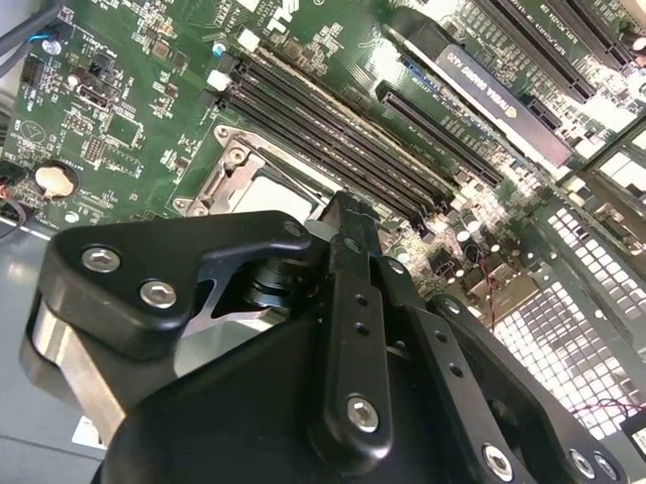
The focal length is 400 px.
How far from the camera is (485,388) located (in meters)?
0.097

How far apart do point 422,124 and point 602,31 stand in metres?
0.094

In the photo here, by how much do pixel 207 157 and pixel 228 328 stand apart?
125mm

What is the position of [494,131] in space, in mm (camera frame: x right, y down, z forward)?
(65, -41, 150)

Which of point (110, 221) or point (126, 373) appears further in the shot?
point (110, 221)

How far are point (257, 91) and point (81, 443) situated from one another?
0.191m

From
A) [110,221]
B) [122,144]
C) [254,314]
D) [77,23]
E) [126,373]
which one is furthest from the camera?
[110,221]

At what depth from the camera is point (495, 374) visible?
0.097 m

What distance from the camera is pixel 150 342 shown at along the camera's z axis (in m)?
0.067

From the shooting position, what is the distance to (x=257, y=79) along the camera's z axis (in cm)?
19.9

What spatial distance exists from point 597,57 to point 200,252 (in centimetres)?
22.4

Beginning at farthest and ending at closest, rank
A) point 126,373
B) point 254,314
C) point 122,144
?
point 122,144, point 254,314, point 126,373

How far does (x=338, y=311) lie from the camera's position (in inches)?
3.31

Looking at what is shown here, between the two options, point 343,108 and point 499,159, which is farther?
point 499,159

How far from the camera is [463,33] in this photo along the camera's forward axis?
0.633 ft

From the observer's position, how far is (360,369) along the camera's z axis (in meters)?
0.071

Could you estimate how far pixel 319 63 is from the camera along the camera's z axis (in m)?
0.200

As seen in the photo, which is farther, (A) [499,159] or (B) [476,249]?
(B) [476,249]

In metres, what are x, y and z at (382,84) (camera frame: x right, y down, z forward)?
(0.032, -0.081, 0.207)

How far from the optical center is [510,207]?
25.6 cm

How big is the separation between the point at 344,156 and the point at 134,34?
0.120m

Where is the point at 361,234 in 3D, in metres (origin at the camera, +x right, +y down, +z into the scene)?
(0.013, -0.002, 0.132)

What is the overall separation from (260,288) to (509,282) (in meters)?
0.221
